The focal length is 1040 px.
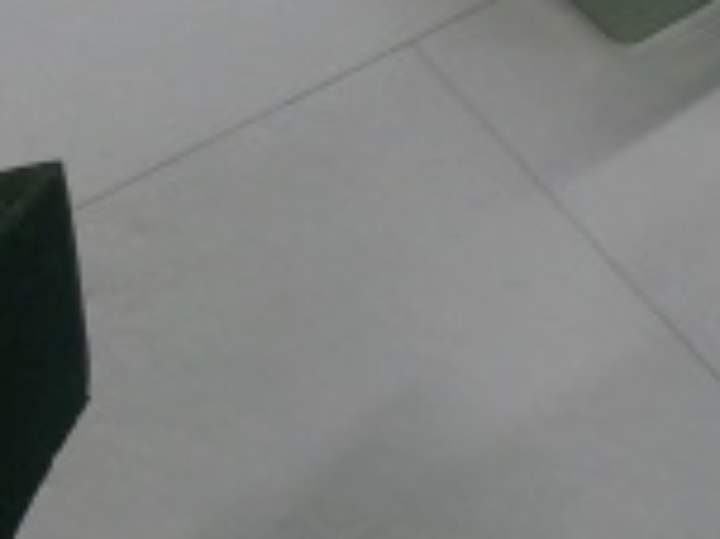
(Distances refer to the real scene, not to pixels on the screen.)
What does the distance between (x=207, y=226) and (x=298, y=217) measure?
0.53 inches

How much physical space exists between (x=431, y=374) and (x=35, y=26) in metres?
0.091

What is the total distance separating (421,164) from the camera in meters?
0.161

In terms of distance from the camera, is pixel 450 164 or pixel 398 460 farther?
pixel 450 164

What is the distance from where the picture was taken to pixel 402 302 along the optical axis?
0.148 m

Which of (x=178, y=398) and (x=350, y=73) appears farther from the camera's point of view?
(x=350, y=73)

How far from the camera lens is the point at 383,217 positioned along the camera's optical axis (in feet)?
0.511

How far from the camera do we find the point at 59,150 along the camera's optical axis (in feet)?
0.539

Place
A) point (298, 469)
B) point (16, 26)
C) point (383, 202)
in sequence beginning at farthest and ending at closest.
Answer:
point (16, 26) → point (383, 202) → point (298, 469)

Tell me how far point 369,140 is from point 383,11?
1.12 inches

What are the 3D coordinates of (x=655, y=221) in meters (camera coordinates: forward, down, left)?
(0.154, -0.007, -0.045)

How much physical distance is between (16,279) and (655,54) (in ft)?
0.398

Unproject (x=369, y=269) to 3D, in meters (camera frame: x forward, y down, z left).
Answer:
(0.151, 0.000, -0.002)

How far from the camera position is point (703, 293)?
0.148m

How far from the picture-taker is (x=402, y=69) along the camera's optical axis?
17.2 centimetres

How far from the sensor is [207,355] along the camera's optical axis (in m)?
0.144

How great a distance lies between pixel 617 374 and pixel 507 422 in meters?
0.017

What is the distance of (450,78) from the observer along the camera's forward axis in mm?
170

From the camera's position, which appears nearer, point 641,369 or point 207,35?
point 641,369

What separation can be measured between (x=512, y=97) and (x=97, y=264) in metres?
0.070

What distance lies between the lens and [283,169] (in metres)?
0.161

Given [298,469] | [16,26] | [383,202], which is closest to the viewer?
[298,469]

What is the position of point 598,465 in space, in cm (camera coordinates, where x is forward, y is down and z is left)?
(13.4, 2.6, -3.2)
